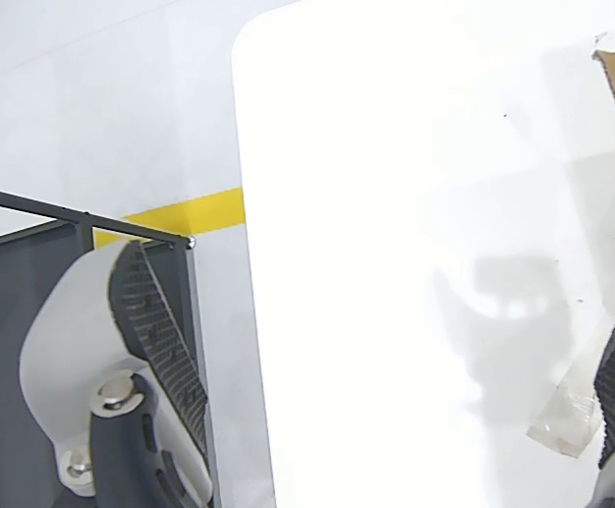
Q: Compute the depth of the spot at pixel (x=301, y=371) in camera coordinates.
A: The camera is 19.1 inches from the spot at pixel (x=301, y=371).
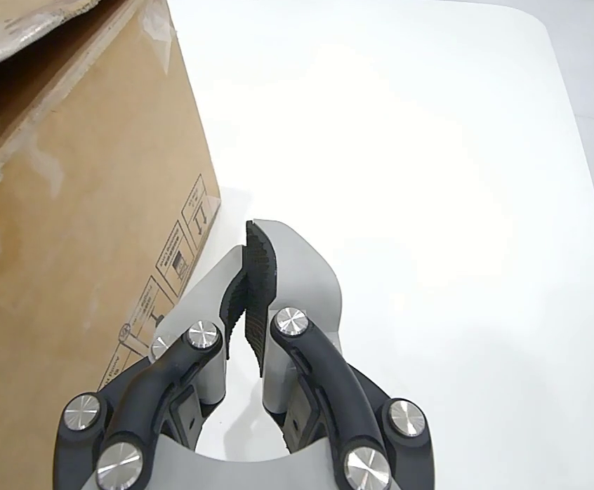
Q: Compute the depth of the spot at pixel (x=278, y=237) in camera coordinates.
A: The camera is 4.2 inches from the spot at pixel (x=278, y=237).
